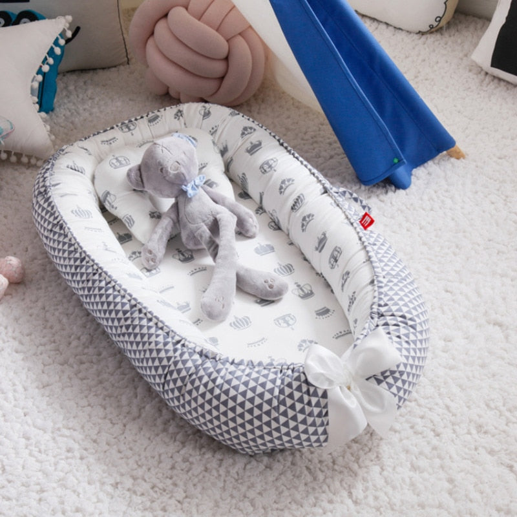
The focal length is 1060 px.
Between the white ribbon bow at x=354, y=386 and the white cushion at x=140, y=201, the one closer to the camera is the white ribbon bow.
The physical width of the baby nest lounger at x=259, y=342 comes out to 0.5m.
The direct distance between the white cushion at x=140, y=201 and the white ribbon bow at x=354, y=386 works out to 0.6m.
